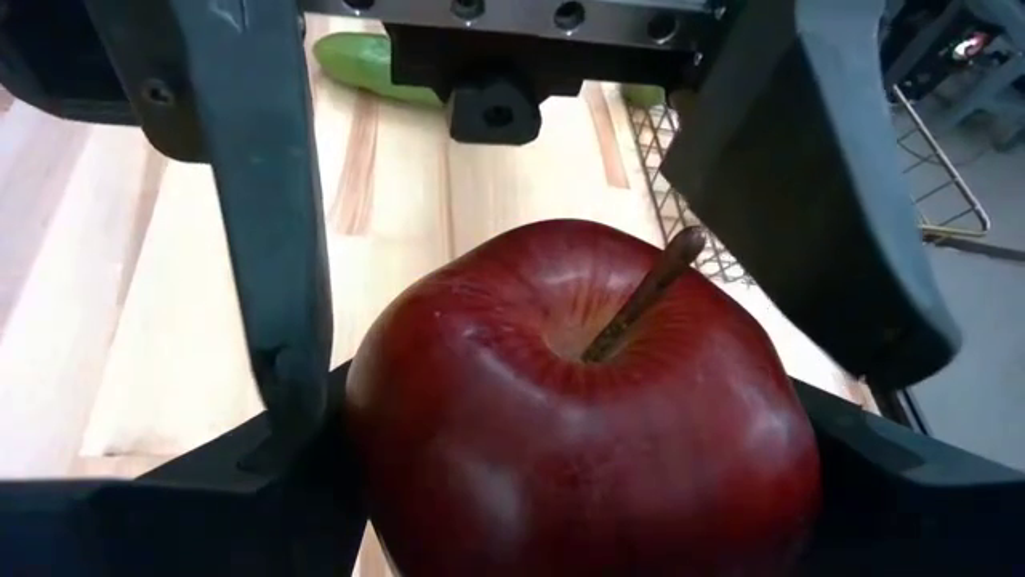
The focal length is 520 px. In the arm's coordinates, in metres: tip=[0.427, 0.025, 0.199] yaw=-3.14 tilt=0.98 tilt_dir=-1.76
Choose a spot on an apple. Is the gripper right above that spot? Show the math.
Apple: pixel (561, 465)
Going straight down, the gripper lands at: (561, 373)
Offset right in the image ~ -0.018 m
Offset up in the image ~ -0.031 m
Image right, in the arm's axes = (cos(yaw), sin(yaw)) = (cos(-3.14), sin(-3.14)) = (-1.000, -0.002)
Image up, in the arm's axes = (-sin(yaw), cos(yaw)) = (0.002, -1.000)
Move = offset right * image right + offset up * image up = -0.018 * (-1.000, -0.002) + (-0.031) * (0.002, -1.000) = (0.018, 0.031) m
Target = tip + move = (0.427, 0.025) + (0.018, 0.031) = (0.445, 0.056) m
Length of the move = sqrt(0.018**2 + 0.031**2) = 0.036 m
Lined up (within 0.02 m)? 0.036 >= 0.02, so no
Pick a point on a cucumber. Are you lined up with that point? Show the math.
Cucumber: pixel (349, 53)
Going straight down, the gripper lands at: (561, 373)
Offset right in the image ~ -0.093 m
Offset up in the image ~ 0.319 m
Image right, in the arm's axes = (cos(yaw), sin(yaw)) = (cos(-3.14), sin(-3.14)) = (-1.000, -0.002)
Image up, in the arm's axes = (-sin(yaw), cos(yaw)) = (0.002, -1.000)
Move = offset right * image right + offset up * image up = -0.093 * (-1.000, -0.002) + 0.319 * (0.002, -1.000) = (0.094, -0.319) m
Target = tip + move = (0.427, 0.025) + (0.094, -0.319) = (0.521, -0.294) m
Length of the move = sqrt(0.094**2 + (-0.319)**2) = 0.333 m
Lined up (within 0.02 m)? 0.333 >= 0.02, so no
